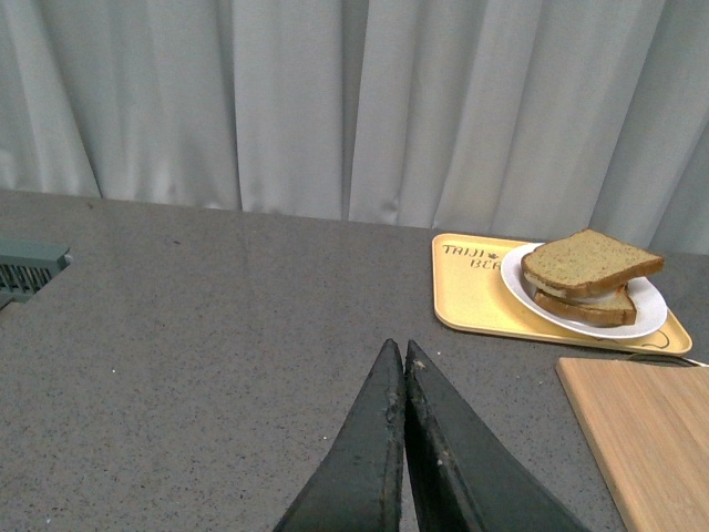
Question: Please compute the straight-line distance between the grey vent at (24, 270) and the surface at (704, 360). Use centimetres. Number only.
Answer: 89.9

